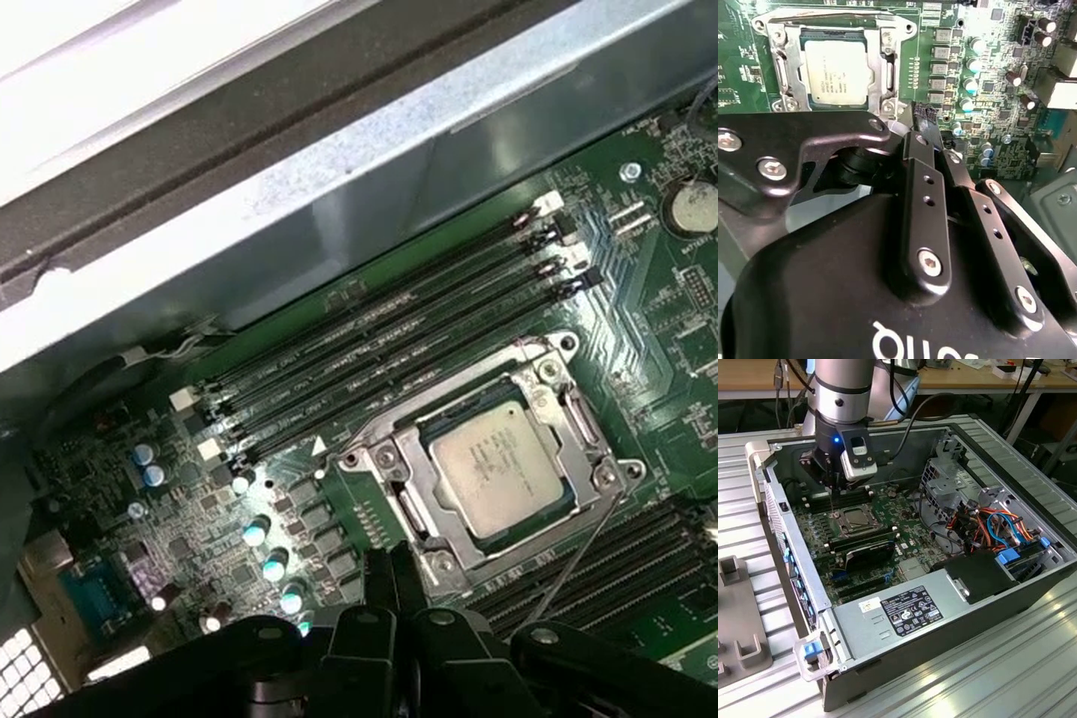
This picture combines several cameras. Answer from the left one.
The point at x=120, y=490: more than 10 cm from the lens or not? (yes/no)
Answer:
Yes.
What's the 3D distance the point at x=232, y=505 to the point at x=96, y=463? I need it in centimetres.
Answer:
Best guess: 5.6 cm.
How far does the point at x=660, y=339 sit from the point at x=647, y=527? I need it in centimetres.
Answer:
About 7.3 cm.
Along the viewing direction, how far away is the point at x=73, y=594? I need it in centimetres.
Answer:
21.6 cm or so.
